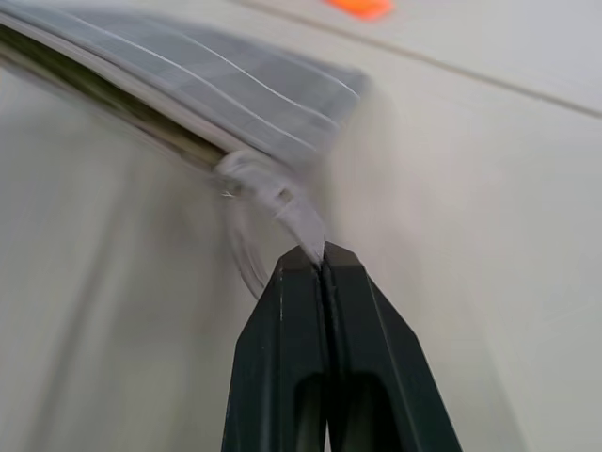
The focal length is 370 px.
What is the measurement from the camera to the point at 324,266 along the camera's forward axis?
3.03 inches

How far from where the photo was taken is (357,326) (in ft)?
0.21

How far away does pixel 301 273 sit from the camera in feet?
0.24

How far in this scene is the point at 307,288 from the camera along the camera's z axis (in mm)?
71

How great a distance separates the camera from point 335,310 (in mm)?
66

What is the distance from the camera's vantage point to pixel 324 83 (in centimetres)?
19.3

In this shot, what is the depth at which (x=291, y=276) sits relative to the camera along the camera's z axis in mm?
73

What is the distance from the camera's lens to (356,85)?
0.690 feet
